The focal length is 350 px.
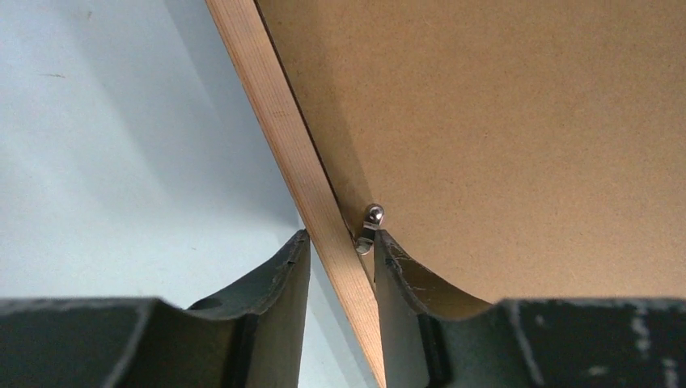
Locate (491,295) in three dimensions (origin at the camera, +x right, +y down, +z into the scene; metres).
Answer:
(0.072, 0.050, 0.171)

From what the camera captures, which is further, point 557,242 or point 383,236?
point 557,242

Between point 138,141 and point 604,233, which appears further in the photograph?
point 604,233

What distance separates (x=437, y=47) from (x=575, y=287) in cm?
13.7

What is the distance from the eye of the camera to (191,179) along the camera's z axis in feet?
0.481

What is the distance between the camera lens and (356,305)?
0.505 feet

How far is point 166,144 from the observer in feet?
0.465

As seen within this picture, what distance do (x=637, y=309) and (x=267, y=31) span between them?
0.124 m

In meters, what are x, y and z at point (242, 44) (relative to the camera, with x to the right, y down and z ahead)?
(-0.035, -0.051, 0.118)

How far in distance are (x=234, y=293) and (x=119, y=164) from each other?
9.7cm

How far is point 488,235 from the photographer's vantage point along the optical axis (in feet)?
0.530

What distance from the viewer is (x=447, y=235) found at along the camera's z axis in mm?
159

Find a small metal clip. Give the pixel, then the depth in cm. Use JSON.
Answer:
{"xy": [370, 222], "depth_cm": 15.2}

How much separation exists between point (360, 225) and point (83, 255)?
12.1 centimetres

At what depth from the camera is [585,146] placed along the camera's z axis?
6.05 inches

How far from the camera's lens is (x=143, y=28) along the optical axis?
0.130 meters

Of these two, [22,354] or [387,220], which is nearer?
[22,354]

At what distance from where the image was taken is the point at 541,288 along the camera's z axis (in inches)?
6.78
